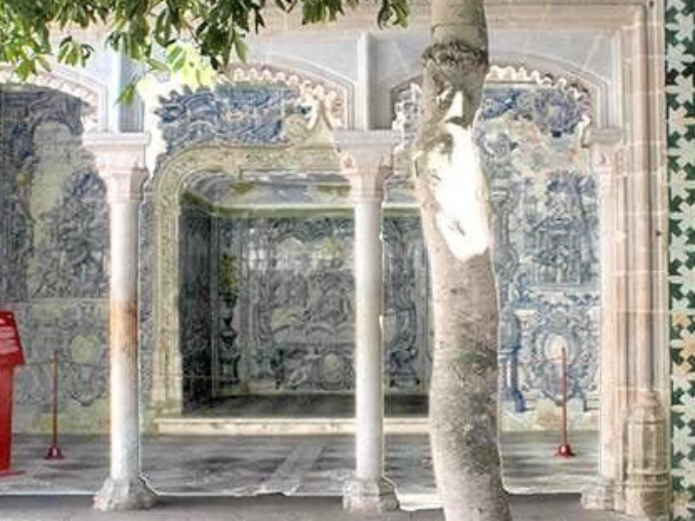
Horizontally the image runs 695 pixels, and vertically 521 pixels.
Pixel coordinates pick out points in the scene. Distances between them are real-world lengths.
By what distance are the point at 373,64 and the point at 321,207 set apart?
7.57m

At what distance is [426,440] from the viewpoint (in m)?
10.7

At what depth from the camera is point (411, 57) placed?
6976 mm

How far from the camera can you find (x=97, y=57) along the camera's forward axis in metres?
7.13

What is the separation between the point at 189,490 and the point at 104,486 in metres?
1.01

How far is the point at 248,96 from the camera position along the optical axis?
11.8 m

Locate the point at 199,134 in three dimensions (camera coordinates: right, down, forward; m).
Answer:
(-1.51, -1.29, 11.91)

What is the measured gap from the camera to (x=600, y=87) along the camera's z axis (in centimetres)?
677

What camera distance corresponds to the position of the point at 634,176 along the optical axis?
656 cm

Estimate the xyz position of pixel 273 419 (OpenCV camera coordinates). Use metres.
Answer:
(-0.76, 1.63, 11.85)

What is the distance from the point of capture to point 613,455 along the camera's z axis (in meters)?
6.60

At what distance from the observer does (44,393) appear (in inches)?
462

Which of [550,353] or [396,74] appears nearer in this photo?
[396,74]

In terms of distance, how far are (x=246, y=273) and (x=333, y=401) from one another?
7.09 ft

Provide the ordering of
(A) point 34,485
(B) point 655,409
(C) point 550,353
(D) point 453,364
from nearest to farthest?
(D) point 453,364 → (B) point 655,409 → (A) point 34,485 → (C) point 550,353

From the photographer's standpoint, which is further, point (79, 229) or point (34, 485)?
point (79, 229)

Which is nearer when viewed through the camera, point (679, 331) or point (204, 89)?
point (679, 331)

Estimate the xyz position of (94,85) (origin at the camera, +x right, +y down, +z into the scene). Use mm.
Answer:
(-1544, -1068, 7127)

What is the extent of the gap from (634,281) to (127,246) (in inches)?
120

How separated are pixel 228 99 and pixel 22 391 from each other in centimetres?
359

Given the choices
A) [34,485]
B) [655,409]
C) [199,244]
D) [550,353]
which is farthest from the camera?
[199,244]

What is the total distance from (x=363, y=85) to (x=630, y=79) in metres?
1.58

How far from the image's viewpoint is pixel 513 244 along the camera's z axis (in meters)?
11.4
